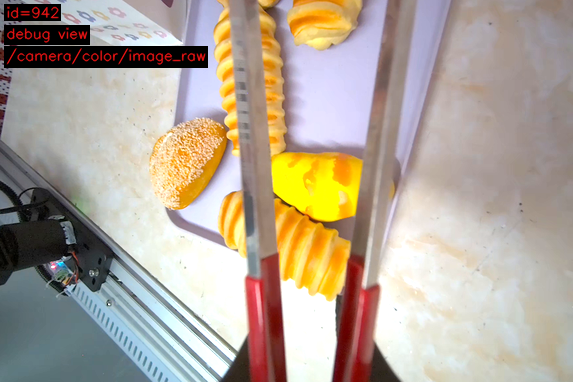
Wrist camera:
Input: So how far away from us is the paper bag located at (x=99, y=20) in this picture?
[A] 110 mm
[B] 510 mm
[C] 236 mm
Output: [C] 236 mm
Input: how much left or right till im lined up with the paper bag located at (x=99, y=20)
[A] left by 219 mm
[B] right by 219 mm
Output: [A] left by 219 mm
